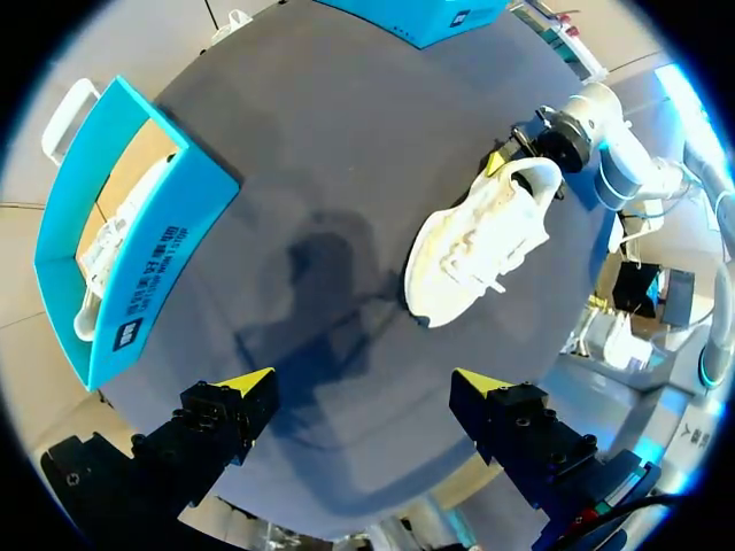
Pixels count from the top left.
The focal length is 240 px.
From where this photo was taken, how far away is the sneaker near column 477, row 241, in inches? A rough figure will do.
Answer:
9 in
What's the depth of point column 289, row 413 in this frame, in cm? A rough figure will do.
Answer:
32 cm
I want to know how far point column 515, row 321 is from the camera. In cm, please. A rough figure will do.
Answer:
36 cm
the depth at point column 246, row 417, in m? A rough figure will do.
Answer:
0.07 m
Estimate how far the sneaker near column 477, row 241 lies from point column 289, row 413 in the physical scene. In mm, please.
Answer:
350 mm
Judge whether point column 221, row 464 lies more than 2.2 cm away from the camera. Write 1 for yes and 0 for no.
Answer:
1
